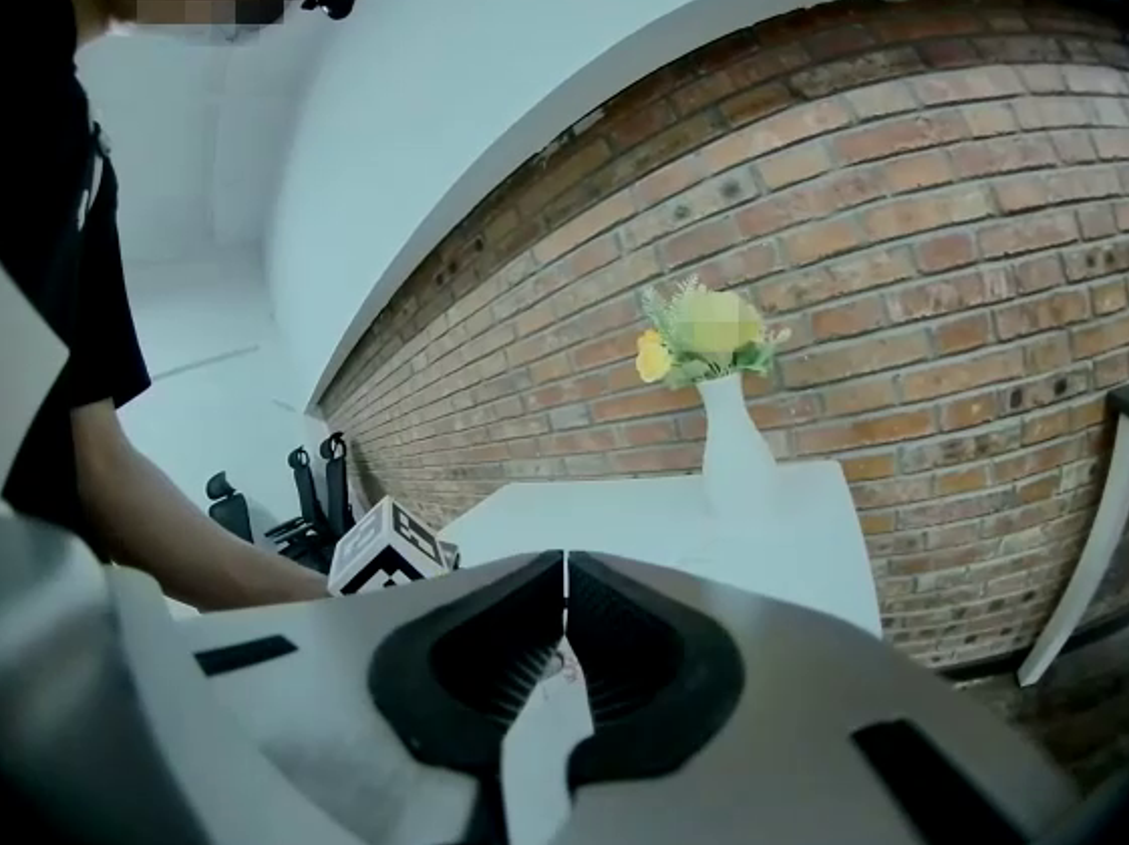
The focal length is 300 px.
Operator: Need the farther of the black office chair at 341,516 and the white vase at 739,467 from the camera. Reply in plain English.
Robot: Comparing the white vase at 739,467 and the black office chair at 341,516, the more distant object is the black office chair.
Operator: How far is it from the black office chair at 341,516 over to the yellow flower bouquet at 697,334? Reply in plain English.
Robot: The yellow flower bouquet at 697,334 lies at a distance from the black office chair at 341,516 of about 199.8cm.
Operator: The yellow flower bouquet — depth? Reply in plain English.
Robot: The camera is separated from the yellow flower bouquet by 32.5cm.
